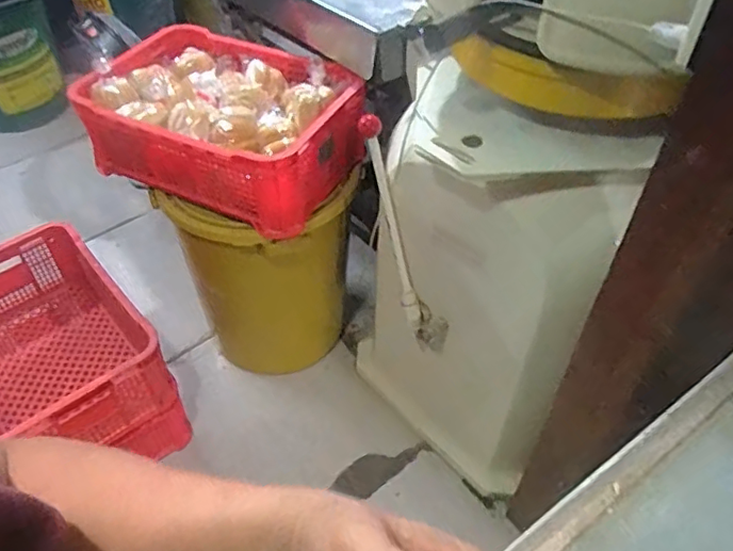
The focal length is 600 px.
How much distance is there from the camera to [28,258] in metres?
1.297

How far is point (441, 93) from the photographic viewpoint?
923mm

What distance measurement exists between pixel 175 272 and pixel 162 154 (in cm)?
59.9

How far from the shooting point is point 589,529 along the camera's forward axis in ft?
0.817

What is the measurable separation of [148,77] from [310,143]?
1.333 feet

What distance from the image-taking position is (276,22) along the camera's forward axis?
4.408 ft

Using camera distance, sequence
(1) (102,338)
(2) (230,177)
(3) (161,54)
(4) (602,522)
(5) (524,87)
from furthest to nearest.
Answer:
(1) (102,338) > (3) (161,54) > (2) (230,177) > (5) (524,87) > (4) (602,522)

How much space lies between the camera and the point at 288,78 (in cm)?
116.9

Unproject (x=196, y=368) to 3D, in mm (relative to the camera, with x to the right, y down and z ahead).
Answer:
(-438, 236, 1501)

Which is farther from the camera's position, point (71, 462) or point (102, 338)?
point (102, 338)

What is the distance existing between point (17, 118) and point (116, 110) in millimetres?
1263

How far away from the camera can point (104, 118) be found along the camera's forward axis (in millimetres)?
1058

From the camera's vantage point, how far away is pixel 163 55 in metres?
1.204

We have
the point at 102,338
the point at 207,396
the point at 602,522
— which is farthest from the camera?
the point at 207,396

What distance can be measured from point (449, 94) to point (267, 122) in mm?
336

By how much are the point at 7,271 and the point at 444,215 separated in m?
0.984

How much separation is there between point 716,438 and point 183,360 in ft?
4.475

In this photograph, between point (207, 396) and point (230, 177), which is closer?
point (230, 177)

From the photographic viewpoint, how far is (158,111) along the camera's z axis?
1.067 m

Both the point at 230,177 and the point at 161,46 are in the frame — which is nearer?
the point at 230,177

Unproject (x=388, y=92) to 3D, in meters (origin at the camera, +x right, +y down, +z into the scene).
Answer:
(0.037, -0.337, 1.094)

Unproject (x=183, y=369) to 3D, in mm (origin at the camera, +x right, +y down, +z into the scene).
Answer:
(-466, 237, 1487)

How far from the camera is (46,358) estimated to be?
4.388 feet
